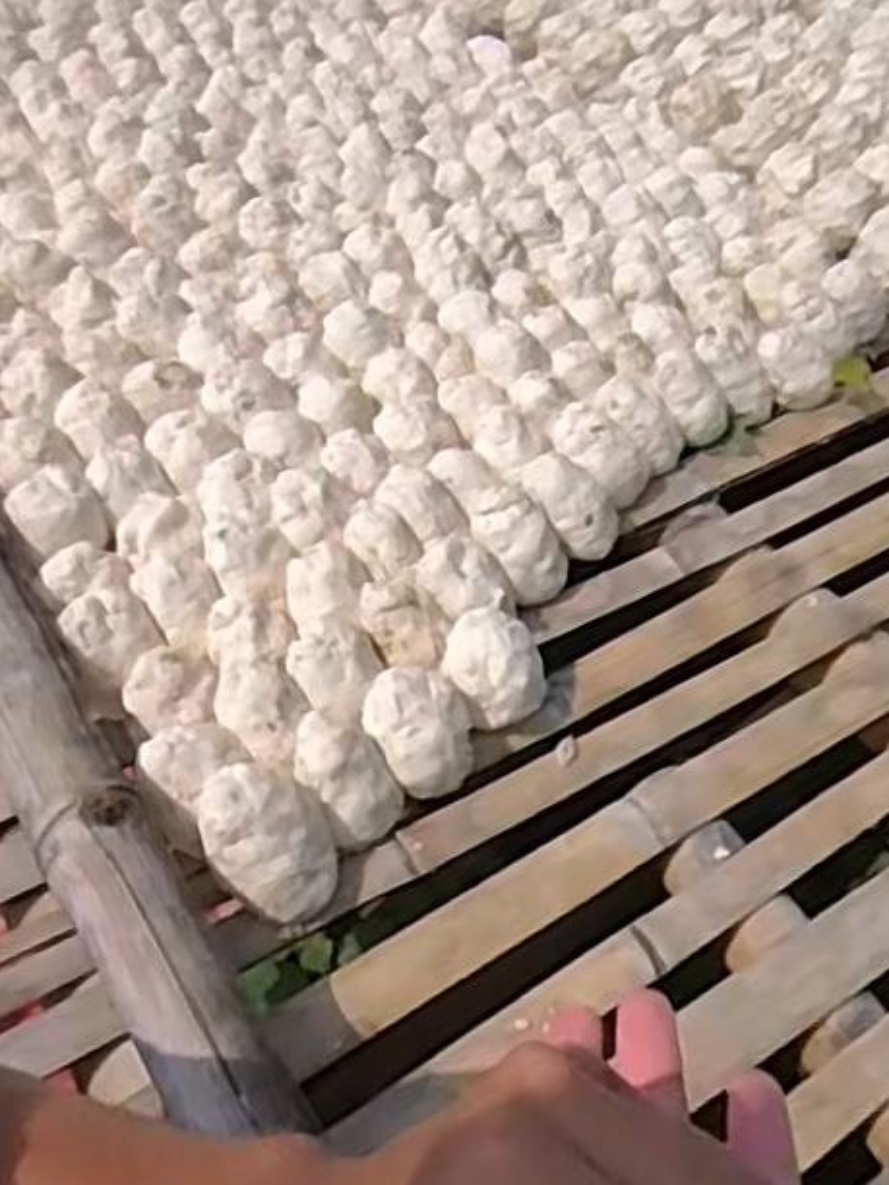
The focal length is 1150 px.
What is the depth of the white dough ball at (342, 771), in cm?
72.6
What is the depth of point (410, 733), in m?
0.73
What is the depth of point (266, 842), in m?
0.65
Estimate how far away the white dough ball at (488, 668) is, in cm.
80.6
